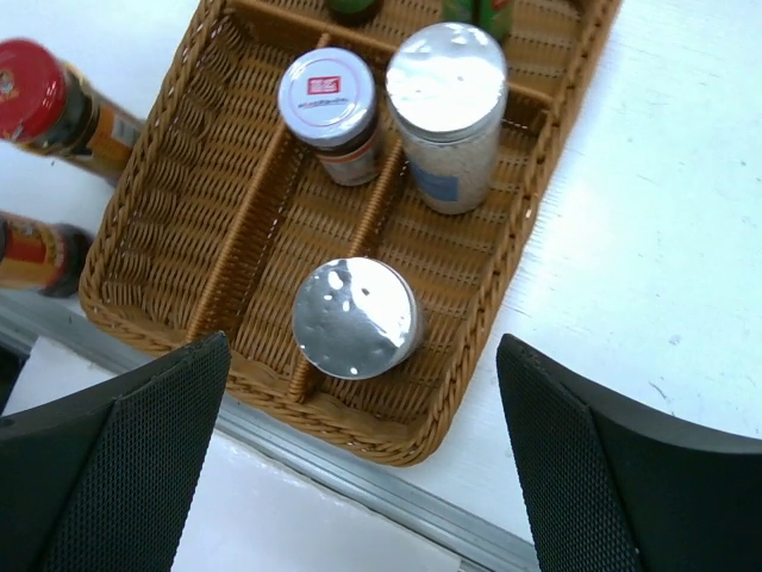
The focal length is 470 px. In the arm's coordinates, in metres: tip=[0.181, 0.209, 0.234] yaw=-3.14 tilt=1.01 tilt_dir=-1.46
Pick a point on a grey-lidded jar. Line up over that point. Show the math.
Grey-lidded jar: at (358, 316)
Spot straight below the gripper: (391, 345)
Error right in the picture ≈ -0.015 m
Error up in the picture ≈ 0.013 m
Picture right, in the arm's axes = (cos(yaw), sin(yaw)) = (cos(-3.14), sin(-3.14)) = (-1.000, -0.002)
Picture up, in the arm's axes = (-sin(yaw), cos(yaw)) = (0.002, -1.000)
Move = error right · picture right + error up · picture up = -0.015 · (-1.000, -0.002) + 0.013 · (0.002, -1.000) = (0.015, -0.013) m
New position = tip + move = (0.181, 0.209) + (0.015, -0.013) = (0.196, 0.196) m
Distance to move = √(0.015² + (-0.013)²) = 0.01985 m
Lined up before the move (within 0.02 m)? 0.01985 < 0.02, so yes
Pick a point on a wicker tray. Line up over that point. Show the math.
Wicker tray: at (223, 213)
Spot straight below the gripper: (391, 345)
Error right in the picture ≈ -0.168 m
Error up in the picture ≈ 0.110 m
Picture right, in the arm's axes = (cos(yaw), sin(yaw)) = (cos(-3.14), sin(-3.14)) = (-1.000, -0.002)
Picture up, in the arm's axes = (-sin(yaw), cos(yaw)) = (0.002, -1.000)
Move = error right · picture right + error up · picture up = -0.168 · (-1.000, -0.002) + 0.110 · (0.002, -1.000) = (0.168, -0.110) m
New position = tip + move = (0.181, 0.209) + (0.168, -0.110) = (0.349, 0.099) m
Distance to move = √(0.168² + (-0.110)²) = 0.201 m
Lined up before the move (within 0.02 m)? 0.201 ≥ 0.02, so no
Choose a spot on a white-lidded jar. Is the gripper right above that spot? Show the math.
White-lidded jar: at (448, 72)
Spot straight below the gripper: (391, 345)
Error right in the picture ≈ 0.026 m
Error up in the picture ≈ 0.130 m
Picture right, in the arm's axes = (cos(yaw), sin(yaw)) = (cos(-3.14), sin(-3.14)) = (-1.000, -0.002)
Picture up, in the arm's axes = (-sin(yaw), cos(yaw)) = (0.002, -1.000)
Move = error right · picture right + error up · picture up = 0.026 · (-1.000, -0.002) + 0.130 · (0.002, -1.000) = (-0.026, -0.130) m
New position = tip + move = (0.181, 0.209) + (-0.026, -0.130) = (0.155, 0.079) m
Distance to move = √((-0.026)² + (-0.130)²) = 0.133 m
Lined up (within 0.02 m)? 0.133 ≥ 0.02, so no
